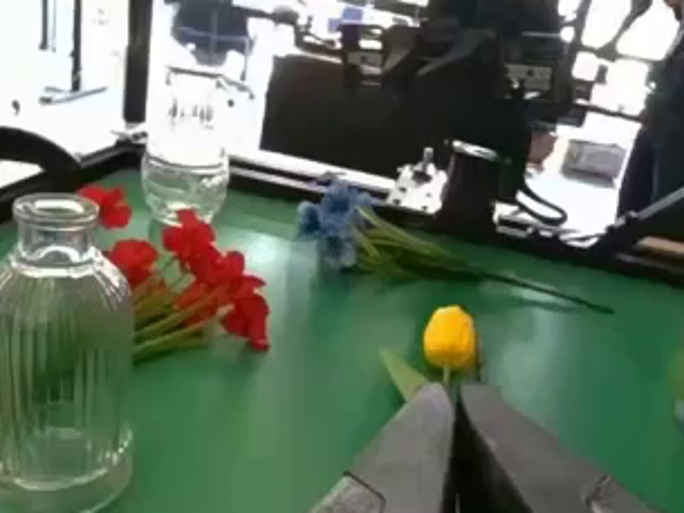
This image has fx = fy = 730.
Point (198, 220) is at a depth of 504 mm.
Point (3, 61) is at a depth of 4836 mm.
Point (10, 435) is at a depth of 288 mm.
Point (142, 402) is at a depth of 391 mm.
